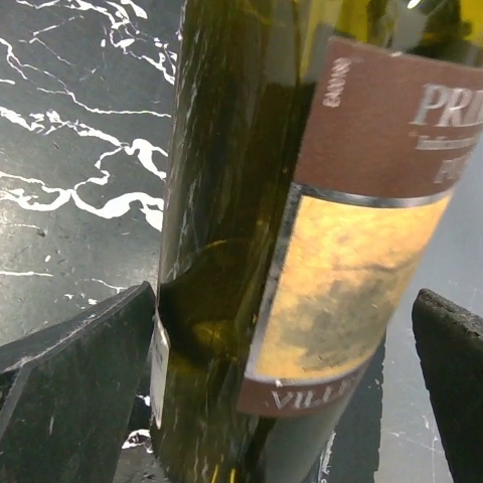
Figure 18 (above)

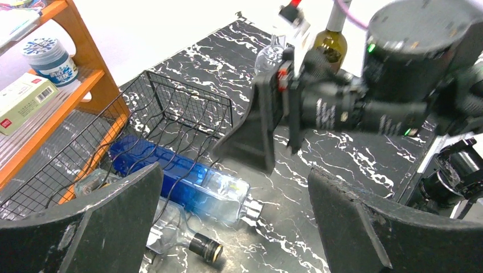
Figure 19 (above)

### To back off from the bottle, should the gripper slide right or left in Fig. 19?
left

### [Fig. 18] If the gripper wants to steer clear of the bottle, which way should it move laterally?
left

